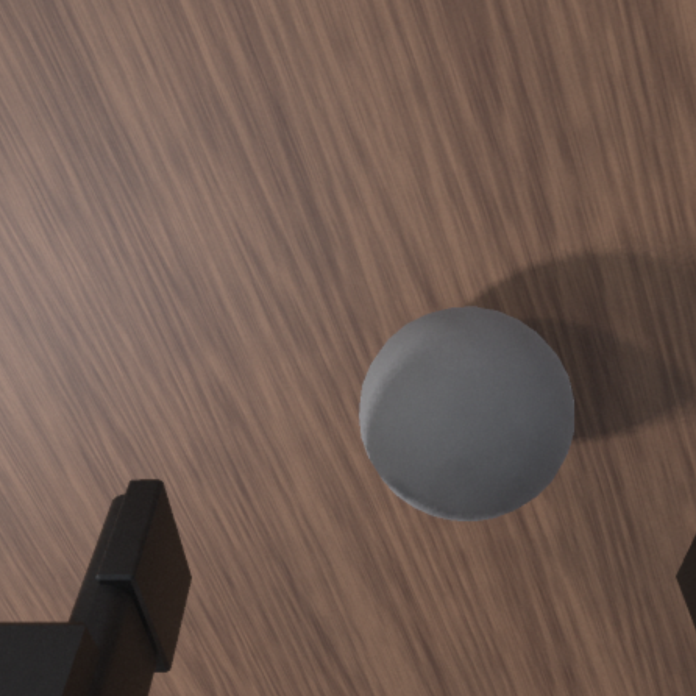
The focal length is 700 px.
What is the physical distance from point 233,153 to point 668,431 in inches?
4.50

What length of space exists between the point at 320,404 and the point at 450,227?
0.05 m

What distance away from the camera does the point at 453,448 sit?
0.394 ft

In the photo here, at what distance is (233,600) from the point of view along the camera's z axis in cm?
20.3

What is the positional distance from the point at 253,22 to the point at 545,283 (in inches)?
3.18

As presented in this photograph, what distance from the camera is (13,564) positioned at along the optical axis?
8.75 inches

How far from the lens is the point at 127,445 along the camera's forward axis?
0.636ft

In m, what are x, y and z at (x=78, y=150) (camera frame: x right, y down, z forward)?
(-0.062, -0.046, 0.167)

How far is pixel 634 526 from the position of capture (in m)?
0.16

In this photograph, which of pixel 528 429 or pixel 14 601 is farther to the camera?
pixel 14 601

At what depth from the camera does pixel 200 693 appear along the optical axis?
0.725 feet

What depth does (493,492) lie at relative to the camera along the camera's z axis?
0.404 ft

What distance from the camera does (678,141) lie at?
5.24 inches

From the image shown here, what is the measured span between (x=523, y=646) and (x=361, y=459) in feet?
0.22

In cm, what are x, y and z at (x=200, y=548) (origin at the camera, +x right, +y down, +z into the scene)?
(-4.2, 5.7, 20.0)
